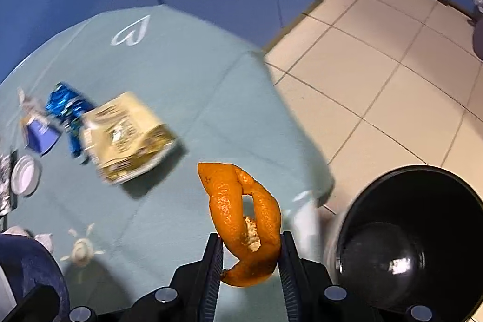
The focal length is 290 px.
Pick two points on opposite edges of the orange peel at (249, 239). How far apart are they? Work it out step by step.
Real size ≈ 5.3 cm
Endpoints: (233, 164), (259, 283)
Apparent size = √((259 − 233)² + (283 − 164)²) = 122 px
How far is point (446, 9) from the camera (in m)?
0.910
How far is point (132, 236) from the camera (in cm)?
18.7
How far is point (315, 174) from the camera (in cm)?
19.0
